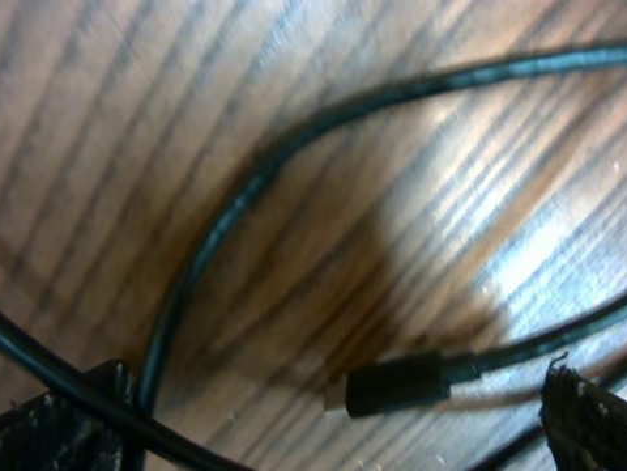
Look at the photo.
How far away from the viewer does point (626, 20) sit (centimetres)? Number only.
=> 8.5
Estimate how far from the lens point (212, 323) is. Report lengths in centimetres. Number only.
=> 9.8
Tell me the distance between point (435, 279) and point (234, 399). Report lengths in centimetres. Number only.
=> 5.6
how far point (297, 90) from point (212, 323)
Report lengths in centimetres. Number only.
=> 5.4
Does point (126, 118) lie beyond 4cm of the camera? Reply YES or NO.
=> YES
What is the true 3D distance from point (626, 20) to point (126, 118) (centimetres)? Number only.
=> 10.6
